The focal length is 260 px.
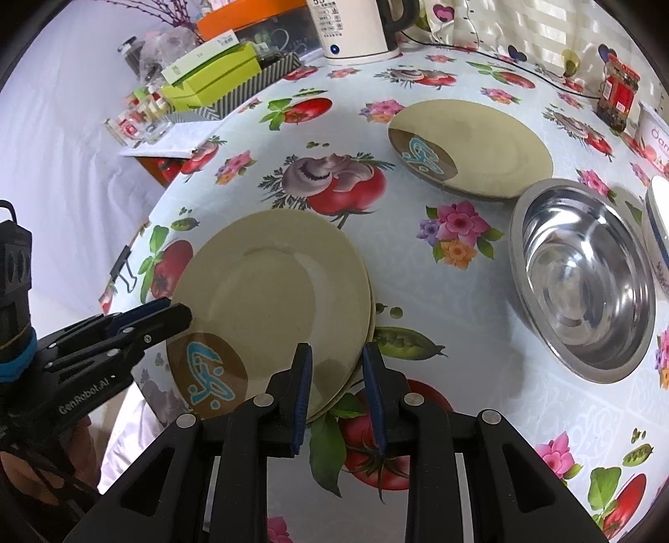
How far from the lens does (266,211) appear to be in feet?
0.57

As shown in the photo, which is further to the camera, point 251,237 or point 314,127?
point 314,127

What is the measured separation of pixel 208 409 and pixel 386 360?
0.371 ft

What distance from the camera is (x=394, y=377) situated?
0.09m

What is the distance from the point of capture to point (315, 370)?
0.13m

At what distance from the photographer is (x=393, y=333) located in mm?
144

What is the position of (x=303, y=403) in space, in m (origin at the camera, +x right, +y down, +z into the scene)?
(-0.011, 0.042, 0.082)

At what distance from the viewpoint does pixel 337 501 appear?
110 millimetres

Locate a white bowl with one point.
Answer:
(658,234)

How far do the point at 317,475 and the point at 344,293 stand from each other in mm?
110

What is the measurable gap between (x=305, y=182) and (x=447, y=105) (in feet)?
0.56

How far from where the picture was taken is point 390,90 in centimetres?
25.5

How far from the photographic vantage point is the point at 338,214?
0.19 metres

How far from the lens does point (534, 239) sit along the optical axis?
5.42 inches

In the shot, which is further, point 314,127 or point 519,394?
point 314,127

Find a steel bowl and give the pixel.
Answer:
[586, 284]

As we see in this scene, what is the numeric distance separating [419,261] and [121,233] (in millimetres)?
1150

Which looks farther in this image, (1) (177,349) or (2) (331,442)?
(1) (177,349)

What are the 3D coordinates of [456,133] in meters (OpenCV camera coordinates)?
(0.112, -0.138, 0.186)
